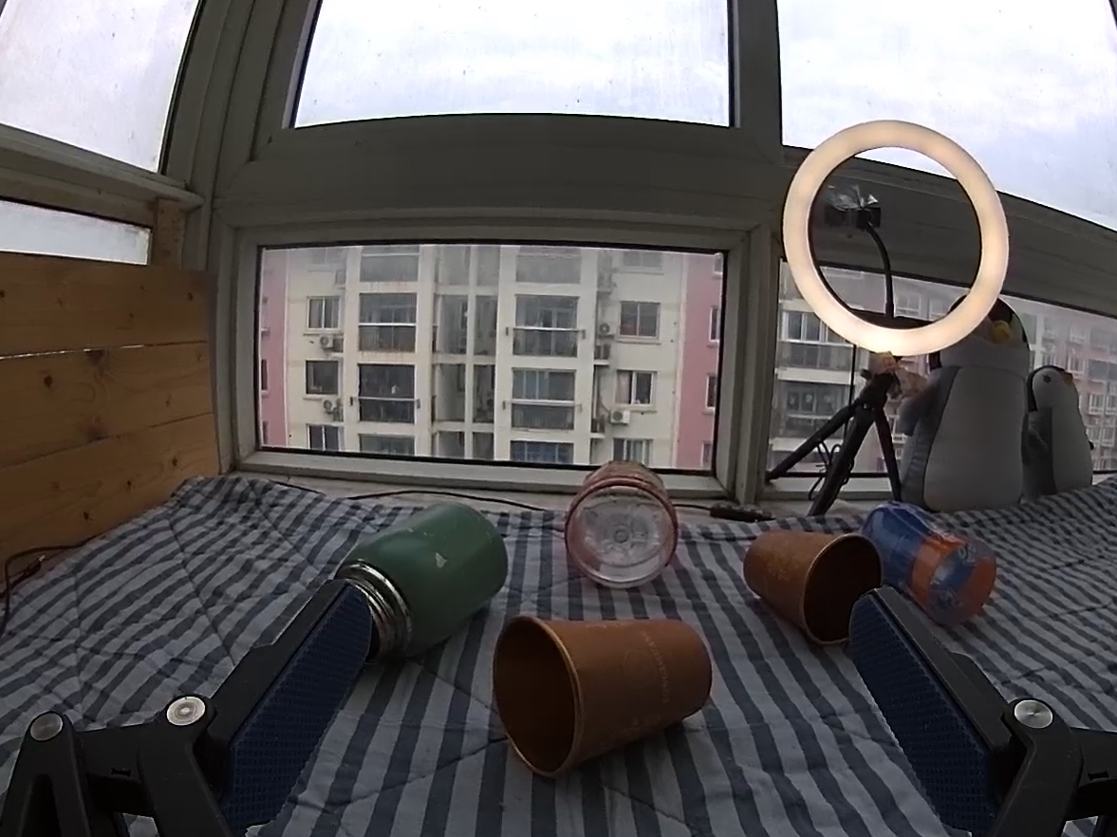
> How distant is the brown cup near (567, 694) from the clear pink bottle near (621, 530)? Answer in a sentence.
It comes to 18 centimetres.
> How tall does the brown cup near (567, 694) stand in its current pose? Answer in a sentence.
I'd say 7 centimetres.
